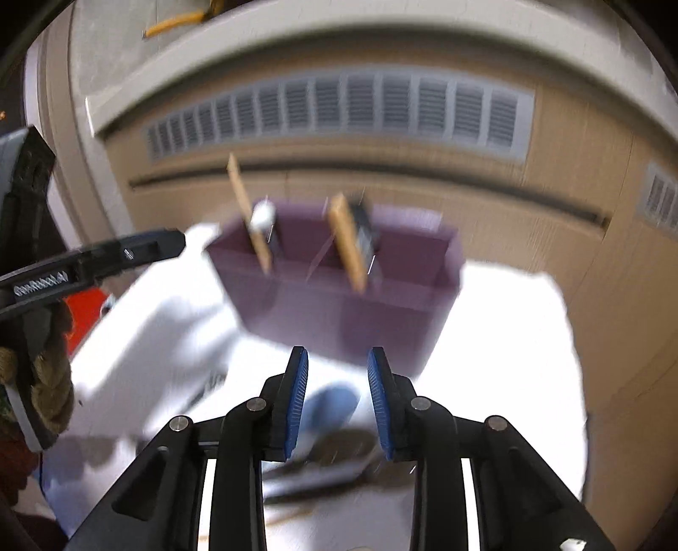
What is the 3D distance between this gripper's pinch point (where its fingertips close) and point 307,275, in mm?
53

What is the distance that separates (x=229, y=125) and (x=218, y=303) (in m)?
0.240

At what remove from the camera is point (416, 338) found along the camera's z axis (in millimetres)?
160

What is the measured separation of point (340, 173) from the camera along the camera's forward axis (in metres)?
0.297

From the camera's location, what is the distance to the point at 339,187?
309 millimetres

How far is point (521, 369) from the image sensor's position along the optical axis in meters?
0.191

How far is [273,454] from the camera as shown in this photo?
0.064 metres

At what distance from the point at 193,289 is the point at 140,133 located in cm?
35.2

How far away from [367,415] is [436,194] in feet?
0.792

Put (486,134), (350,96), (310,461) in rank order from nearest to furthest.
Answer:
(310,461) < (486,134) < (350,96)

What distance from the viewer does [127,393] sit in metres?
0.196

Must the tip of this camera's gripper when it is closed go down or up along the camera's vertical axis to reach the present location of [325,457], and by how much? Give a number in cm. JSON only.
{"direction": "down", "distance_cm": 8.8}

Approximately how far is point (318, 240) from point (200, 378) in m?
0.173

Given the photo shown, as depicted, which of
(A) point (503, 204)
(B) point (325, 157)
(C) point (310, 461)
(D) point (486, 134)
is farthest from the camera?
(B) point (325, 157)

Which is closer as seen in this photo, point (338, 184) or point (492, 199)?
point (492, 199)

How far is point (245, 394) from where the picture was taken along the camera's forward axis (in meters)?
0.203

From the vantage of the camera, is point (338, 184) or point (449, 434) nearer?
point (449, 434)

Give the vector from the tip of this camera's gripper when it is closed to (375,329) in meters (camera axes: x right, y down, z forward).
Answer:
(0.023, -0.009, 0.037)

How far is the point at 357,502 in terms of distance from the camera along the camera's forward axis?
13.5 cm

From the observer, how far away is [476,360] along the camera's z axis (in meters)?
0.207

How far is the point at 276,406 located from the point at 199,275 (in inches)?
12.13

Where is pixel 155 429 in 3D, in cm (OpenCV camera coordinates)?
(-16.9, 13.2, 17.2)

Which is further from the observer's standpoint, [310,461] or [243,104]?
[243,104]

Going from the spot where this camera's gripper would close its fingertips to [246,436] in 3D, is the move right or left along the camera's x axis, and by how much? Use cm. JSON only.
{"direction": "left", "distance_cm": 2.7}

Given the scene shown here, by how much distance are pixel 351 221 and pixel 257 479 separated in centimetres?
17.3

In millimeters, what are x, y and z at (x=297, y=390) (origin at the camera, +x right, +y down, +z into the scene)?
(-15, 38, 91)

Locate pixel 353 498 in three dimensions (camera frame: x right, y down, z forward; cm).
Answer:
(1.1, 14.7, 13.7)
